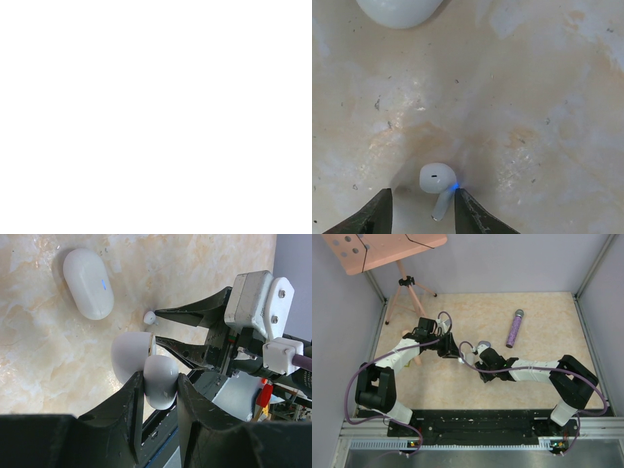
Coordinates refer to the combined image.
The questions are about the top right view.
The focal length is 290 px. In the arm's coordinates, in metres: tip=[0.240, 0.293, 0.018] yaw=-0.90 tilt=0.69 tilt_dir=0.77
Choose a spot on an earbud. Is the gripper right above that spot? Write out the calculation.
Earbud: at (438, 179)
Spot straight below the gripper: (424, 192)
Gap right in the picture ≈ 0.008 m
Gap up in the picture ≈ 0.008 m
Picture right, in the arm's axes = (cos(yaw), sin(yaw)) = (cos(-0.90), sin(-0.90)) = (0.622, -0.783)
Picture up, in the arm's axes = (-sin(yaw), cos(yaw)) = (0.783, 0.622)
Move = gap right × picture right + gap up × picture up = 0.008 × (0.622, -0.783) + 0.008 × (0.783, 0.622) = (0.011, -0.001) m
Goal = tip + move = (0.240, 0.293) + (0.011, -0.001) = (0.251, 0.292) m
Length of the move = √(0.011² + (-0.001)²) = 0.011 m
Lined up (within 0.02 m)? 0.011 < 0.02, so yes
